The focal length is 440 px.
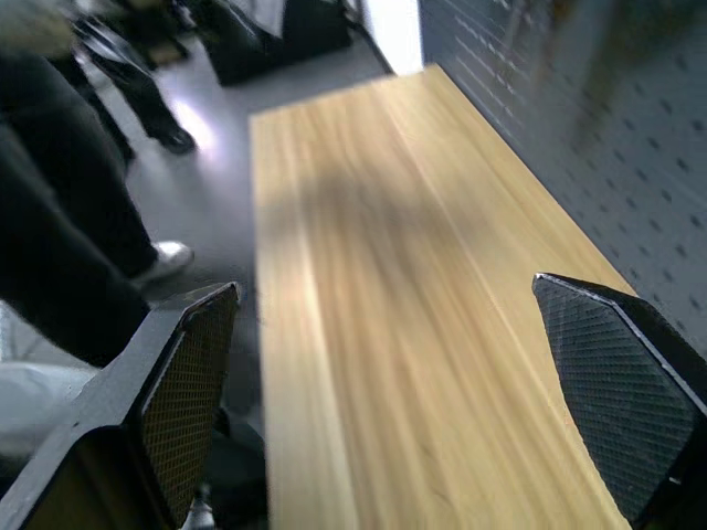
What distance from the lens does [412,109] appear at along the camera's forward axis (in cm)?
55.4

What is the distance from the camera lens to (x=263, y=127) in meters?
0.596

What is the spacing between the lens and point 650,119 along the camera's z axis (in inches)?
10.29

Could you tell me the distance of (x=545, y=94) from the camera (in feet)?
1.229

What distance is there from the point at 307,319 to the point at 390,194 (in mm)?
164

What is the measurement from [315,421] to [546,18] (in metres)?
0.351

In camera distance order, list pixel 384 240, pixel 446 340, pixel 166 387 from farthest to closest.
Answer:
pixel 384 240 → pixel 446 340 → pixel 166 387

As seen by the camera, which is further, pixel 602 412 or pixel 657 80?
pixel 657 80

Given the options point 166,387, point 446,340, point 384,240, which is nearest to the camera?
point 166,387

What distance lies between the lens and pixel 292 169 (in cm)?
51.3

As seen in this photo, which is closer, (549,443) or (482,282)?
(549,443)

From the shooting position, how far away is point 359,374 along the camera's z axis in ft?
1.041

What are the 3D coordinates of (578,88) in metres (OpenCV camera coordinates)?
(0.172, -0.132, 0.324)

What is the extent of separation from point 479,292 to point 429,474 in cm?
14.4

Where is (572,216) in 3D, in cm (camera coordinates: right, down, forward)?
(19.4, -4.1, 37.6)

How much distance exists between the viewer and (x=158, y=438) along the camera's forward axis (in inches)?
2.46

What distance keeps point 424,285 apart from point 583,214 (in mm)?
145

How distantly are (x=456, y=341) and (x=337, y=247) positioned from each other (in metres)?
0.146

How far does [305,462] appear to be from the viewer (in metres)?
0.283

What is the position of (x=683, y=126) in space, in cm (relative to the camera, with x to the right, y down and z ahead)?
(18.7, -7.7, 24.1)

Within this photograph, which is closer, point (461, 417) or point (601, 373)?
point (601, 373)

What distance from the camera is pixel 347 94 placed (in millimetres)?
616

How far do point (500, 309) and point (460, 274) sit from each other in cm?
4.6
